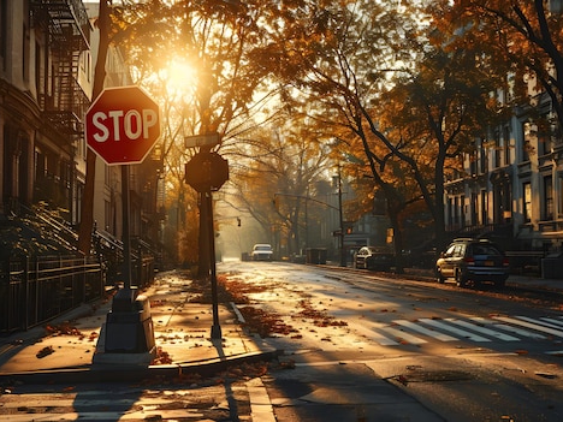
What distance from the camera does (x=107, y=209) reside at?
4397 centimetres

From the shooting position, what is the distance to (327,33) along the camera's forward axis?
102 feet

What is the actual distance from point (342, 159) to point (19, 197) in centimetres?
2660

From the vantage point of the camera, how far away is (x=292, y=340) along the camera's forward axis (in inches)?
486

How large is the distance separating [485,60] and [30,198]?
21132 mm

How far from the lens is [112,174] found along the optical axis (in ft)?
150

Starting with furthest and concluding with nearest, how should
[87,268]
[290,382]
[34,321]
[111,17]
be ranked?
[111,17], [87,268], [34,321], [290,382]

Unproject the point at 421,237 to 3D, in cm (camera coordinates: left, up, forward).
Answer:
(-1271, -240, 6314)

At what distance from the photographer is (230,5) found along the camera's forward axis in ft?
75.6

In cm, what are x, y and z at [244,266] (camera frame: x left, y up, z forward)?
(328, -494, 6180)

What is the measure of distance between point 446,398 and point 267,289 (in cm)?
2008

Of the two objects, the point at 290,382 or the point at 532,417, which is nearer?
the point at 532,417

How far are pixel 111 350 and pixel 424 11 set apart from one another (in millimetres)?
20187

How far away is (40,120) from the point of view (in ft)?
79.3

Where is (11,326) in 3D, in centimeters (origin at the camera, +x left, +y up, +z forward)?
(464, -198, 1184)

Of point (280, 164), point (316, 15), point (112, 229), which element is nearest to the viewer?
point (316, 15)

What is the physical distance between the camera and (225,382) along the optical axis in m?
8.47

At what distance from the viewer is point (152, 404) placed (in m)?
7.24

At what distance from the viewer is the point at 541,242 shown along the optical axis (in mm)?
40708

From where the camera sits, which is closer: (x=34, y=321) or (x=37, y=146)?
(x=34, y=321)

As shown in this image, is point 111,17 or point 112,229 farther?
point 112,229

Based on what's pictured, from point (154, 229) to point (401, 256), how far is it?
886 inches

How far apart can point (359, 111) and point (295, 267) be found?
20.1 meters
